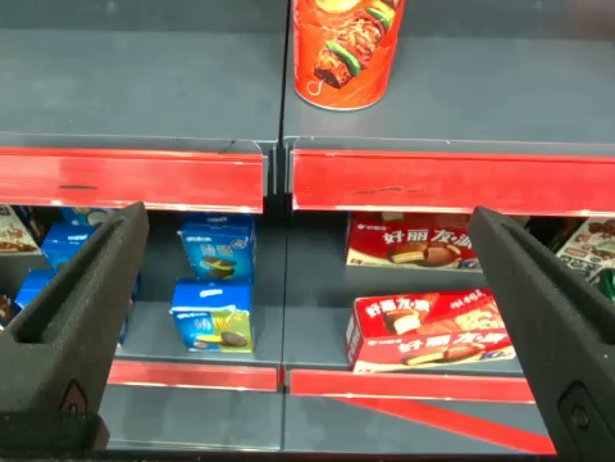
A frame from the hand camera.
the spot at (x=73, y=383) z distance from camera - 3 inches
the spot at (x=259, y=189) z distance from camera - 10 inches
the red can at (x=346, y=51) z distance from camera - 10 inches
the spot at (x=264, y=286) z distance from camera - 23 inches
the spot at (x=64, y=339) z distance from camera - 3 inches
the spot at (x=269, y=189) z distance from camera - 11 inches
